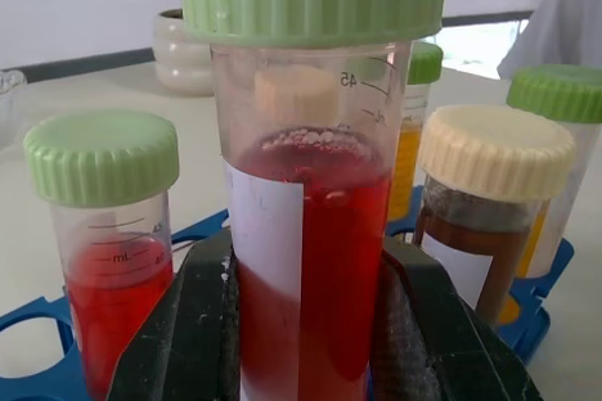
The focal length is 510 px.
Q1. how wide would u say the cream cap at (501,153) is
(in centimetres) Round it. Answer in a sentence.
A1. In reality, the cream cap at (501,153) is 3 cm wide.

